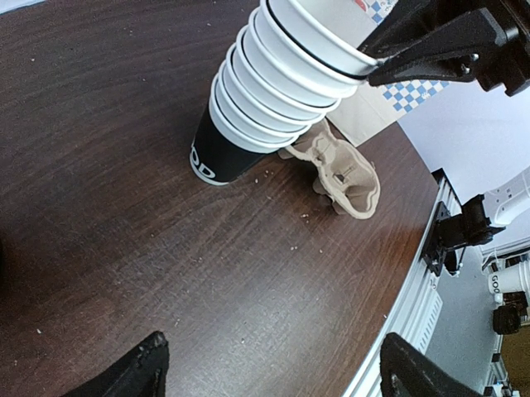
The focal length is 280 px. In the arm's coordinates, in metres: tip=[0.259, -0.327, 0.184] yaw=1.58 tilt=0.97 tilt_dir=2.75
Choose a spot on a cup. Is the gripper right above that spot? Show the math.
Cup: at (224, 153)
Where the gripper would land: (180, 333)
Error right in the picture ~ 0.005 m
Error up in the picture ~ 0.152 m
Picture right, in the arm's axes = (cos(yaw), sin(yaw)) = (cos(1.58), sin(1.58)) = (-0.009, 1.000)
Picture up, in the arm's axes = (-sin(yaw), cos(yaw)) = (-1.000, -0.009)
Move = error right * picture right + error up * picture up = 0.005 * (-0.009, 1.000) + 0.152 * (-1.000, -0.009) = (-0.152, 0.004) m
Goal = tip + move = (0.259, -0.327) + (-0.152, 0.004) = (0.107, -0.323) m
Distance to move = sqrt((-0.152)**2 + 0.004**2) = 0.152 m
Lined up (within 0.02 m)? 0.152 >= 0.02, so no
